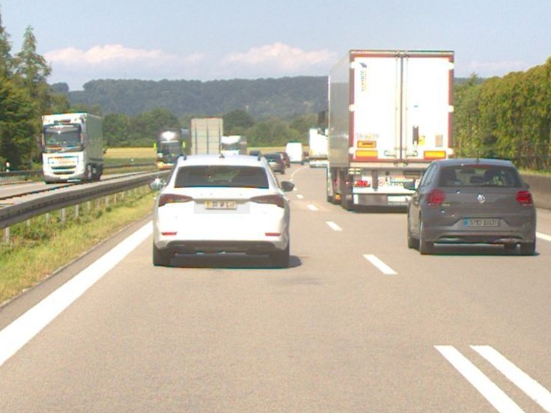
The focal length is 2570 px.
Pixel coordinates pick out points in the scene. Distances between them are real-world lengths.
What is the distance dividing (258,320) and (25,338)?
2982mm

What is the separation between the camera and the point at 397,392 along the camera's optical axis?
15804mm

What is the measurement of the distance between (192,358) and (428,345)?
2.18m

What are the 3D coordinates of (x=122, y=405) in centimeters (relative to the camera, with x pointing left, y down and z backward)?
(88, 114, -1470)

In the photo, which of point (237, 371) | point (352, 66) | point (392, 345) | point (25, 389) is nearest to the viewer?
point (25, 389)

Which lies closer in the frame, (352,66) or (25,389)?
(25,389)

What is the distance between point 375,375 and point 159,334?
376cm

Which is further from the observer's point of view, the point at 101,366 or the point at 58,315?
the point at 58,315

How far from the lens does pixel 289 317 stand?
73.9 ft

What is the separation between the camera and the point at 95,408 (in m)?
14.6

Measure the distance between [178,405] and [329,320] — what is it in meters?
7.11

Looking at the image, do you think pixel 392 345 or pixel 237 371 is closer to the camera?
pixel 237 371

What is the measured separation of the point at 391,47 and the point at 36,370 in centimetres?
4605

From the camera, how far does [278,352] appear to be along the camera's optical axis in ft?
61.2

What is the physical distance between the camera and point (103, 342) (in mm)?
19301

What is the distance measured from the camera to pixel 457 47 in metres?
62.6

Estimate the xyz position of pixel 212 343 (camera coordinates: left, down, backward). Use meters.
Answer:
(0.48, 1.03, -19.38)

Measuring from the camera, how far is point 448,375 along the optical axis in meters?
16.8

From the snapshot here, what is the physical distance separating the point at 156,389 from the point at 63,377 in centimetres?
83

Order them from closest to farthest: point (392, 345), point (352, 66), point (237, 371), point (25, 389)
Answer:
1. point (25, 389)
2. point (237, 371)
3. point (392, 345)
4. point (352, 66)

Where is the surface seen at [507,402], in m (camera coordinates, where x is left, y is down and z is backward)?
(-1.37, 1.15, -15.13)

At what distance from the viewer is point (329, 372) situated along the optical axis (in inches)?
675

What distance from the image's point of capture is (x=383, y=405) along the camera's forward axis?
14933mm
